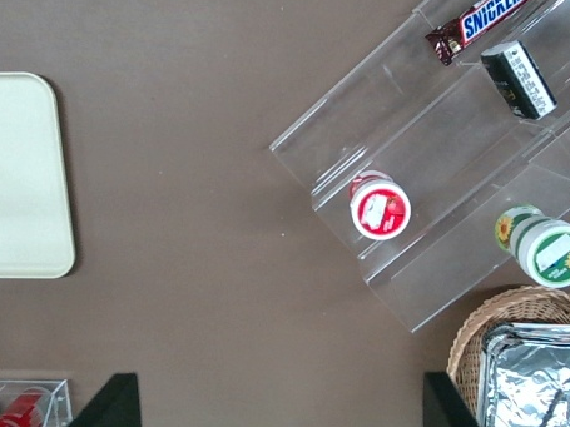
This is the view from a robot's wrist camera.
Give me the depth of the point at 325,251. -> About 633 mm.
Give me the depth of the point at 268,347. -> About 677 mm.
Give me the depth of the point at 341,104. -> About 578 mm.
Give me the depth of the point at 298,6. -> About 557 mm.
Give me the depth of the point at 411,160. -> About 589 mm.
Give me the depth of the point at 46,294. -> About 684 mm.
